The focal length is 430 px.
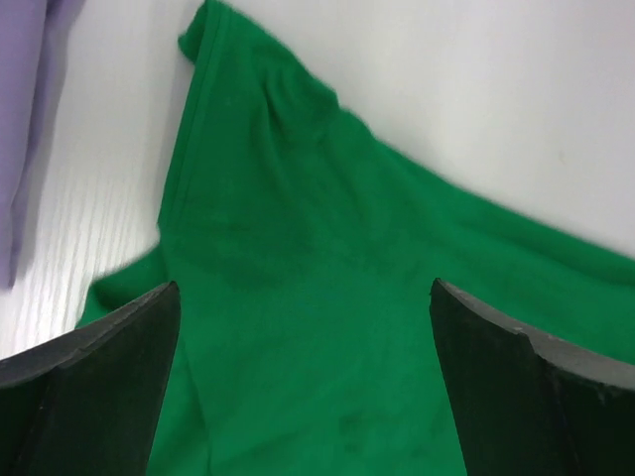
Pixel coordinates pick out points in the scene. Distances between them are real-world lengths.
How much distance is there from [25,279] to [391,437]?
23.4 centimetres

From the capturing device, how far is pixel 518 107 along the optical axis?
0.284 meters

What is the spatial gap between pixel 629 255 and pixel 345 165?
0.796 feet

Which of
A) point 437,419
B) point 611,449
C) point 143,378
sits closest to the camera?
point 611,449

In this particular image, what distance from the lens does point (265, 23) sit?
230 mm

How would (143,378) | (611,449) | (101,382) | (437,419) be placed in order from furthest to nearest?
(437,419) > (143,378) > (101,382) > (611,449)

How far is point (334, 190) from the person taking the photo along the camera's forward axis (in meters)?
0.250

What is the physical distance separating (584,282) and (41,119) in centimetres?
36.0

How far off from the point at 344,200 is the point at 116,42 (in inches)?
5.66

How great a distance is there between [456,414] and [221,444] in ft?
0.555

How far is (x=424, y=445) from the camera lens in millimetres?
289

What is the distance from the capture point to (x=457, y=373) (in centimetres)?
12.2

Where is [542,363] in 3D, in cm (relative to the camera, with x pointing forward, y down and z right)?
(8.1, 2.4, 4.2)

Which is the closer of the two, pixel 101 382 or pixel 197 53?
pixel 101 382

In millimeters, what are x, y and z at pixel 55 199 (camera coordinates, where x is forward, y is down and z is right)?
(209, -19, -130)

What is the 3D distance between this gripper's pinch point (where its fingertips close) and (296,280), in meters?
0.100

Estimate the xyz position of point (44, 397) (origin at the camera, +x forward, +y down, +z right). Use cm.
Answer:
(7.1, 2.7, -4.6)

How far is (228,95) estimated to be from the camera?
0.224 m

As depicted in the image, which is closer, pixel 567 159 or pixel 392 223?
pixel 392 223

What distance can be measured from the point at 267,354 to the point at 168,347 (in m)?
0.121

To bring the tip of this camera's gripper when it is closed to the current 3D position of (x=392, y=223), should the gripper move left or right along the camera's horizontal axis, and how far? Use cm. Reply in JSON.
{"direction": "right", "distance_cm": 4.9}

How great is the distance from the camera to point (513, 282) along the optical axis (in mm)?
297

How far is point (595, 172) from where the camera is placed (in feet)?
1.017

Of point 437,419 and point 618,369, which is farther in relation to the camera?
point 437,419

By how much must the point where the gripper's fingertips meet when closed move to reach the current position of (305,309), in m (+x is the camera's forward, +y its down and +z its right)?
(0.103, 0.023, -0.003)

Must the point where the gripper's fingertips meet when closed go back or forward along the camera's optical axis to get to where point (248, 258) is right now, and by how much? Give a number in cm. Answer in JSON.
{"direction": "forward", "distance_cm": 9.0}

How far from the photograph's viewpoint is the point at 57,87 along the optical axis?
20.4 centimetres
